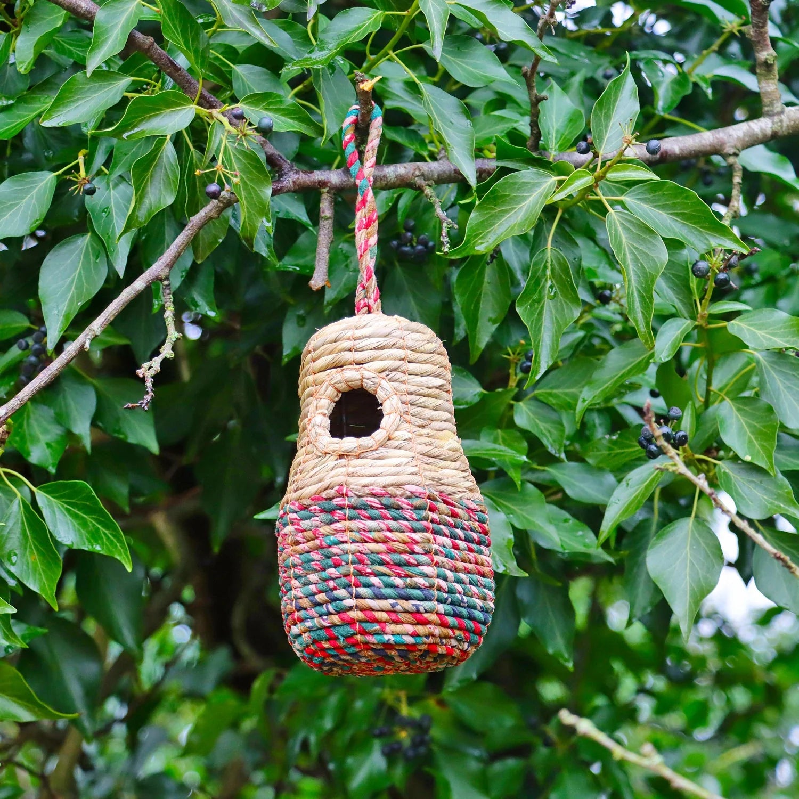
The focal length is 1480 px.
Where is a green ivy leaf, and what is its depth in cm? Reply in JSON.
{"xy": [637, 266], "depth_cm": 72.2}
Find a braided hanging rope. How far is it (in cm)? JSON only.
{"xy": [364, 205], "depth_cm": 69.8}
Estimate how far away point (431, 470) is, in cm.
65.9
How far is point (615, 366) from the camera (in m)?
0.799
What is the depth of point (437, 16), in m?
0.694
